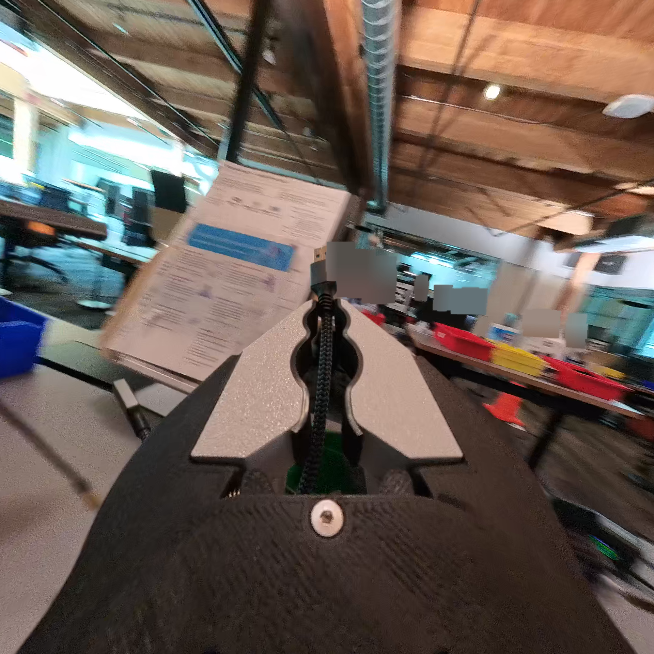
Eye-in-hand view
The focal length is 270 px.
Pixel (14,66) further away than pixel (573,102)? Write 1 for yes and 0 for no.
1
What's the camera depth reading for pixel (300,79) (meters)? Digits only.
3.83
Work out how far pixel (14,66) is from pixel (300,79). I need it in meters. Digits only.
4.56
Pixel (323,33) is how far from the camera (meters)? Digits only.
2.31
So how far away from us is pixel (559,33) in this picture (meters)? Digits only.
2.32
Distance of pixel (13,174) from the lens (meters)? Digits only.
4.36
